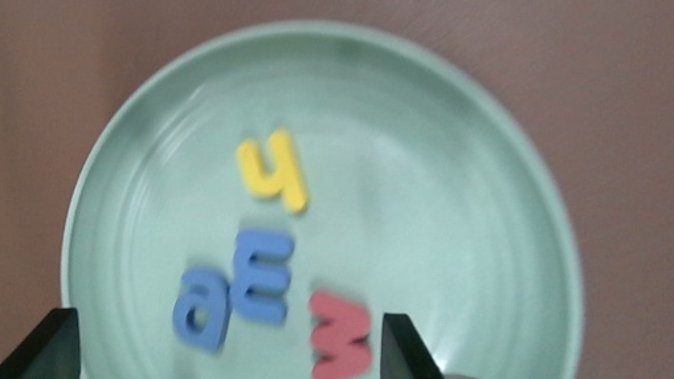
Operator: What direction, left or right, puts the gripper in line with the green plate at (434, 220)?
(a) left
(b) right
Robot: b
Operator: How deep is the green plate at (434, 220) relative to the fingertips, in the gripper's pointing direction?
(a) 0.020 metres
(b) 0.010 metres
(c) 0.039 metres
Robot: c
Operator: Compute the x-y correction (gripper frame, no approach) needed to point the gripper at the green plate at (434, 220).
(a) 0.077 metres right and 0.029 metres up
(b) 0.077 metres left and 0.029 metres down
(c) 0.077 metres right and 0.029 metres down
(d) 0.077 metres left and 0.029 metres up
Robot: a
